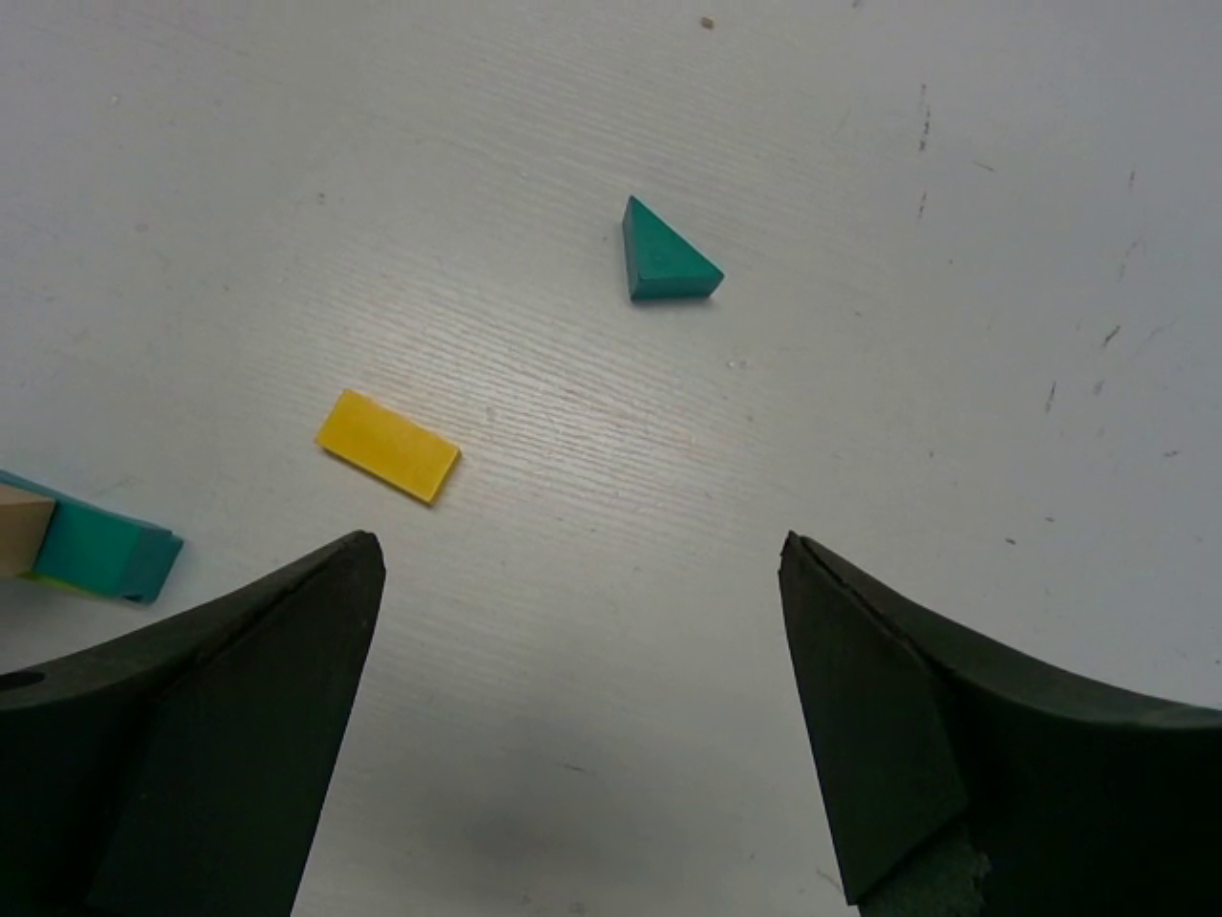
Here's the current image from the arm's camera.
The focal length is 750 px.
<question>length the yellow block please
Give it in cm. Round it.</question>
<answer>Approximately 5 cm</answer>
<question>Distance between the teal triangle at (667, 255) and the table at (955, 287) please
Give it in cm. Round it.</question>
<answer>Approximately 14 cm</answer>
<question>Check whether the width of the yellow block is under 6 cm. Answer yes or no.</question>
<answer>Yes</answer>
